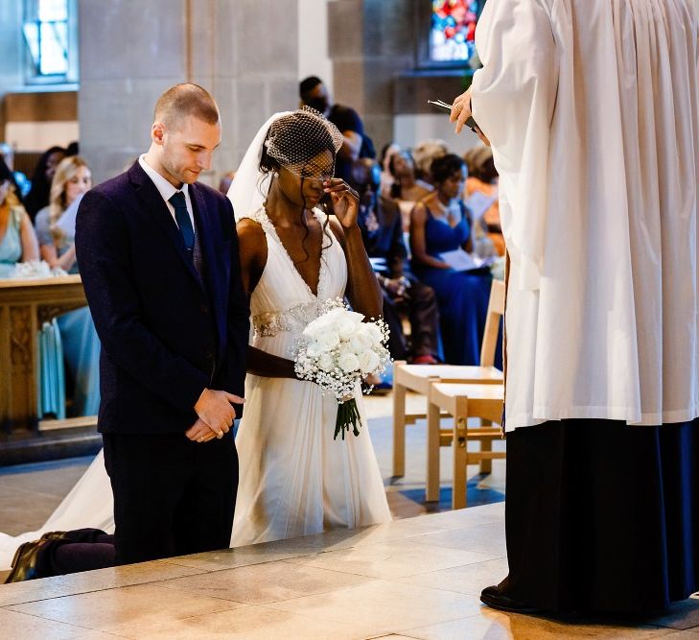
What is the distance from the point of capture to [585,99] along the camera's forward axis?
3.51m

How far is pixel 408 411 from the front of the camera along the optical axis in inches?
362

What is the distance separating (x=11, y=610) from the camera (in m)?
3.63

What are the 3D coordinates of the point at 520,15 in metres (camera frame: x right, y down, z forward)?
(0.44, -0.78, 3.45)

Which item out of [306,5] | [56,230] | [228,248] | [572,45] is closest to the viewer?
[572,45]

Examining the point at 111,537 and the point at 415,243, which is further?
the point at 415,243

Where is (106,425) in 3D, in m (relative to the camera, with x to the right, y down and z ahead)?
(-0.75, 0.33, 4.15)

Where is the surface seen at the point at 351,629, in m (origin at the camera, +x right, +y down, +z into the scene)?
(0.00, 0.79, 3.45)

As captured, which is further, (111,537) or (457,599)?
(111,537)

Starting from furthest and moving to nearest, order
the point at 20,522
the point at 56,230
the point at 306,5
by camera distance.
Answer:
the point at 306,5, the point at 56,230, the point at 20,522

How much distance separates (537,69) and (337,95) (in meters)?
13.3

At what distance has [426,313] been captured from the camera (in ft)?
34.4

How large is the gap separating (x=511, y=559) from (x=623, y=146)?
114cm

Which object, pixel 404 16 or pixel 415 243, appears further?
pixel 404 16

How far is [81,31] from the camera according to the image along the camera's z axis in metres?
9.80

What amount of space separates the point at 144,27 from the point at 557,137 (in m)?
6.58

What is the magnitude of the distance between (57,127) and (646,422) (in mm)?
13416

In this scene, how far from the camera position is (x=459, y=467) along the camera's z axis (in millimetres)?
6160

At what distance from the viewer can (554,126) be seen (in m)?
3.50

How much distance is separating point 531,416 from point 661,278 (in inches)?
20.0

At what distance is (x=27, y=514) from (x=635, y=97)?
3918 millimetres

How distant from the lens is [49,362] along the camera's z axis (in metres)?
7.82

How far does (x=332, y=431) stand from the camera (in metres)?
4.77
